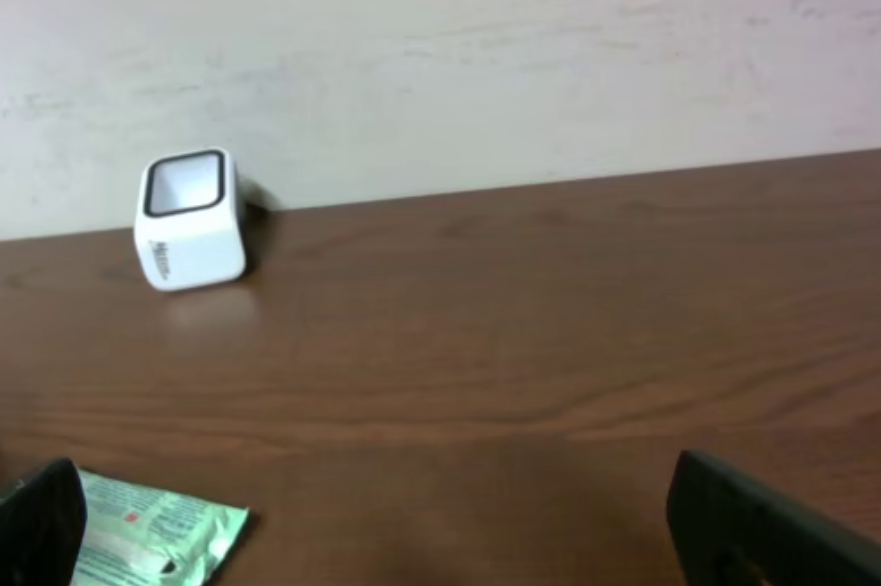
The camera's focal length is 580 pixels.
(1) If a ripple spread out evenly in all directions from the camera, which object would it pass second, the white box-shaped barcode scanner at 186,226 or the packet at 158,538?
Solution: the white box-shaped barcode scanner
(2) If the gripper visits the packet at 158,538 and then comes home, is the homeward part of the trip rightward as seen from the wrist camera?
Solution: yes
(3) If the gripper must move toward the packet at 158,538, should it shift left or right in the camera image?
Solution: left
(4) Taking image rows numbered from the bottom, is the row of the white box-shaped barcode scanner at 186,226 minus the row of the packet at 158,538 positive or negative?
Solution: positive
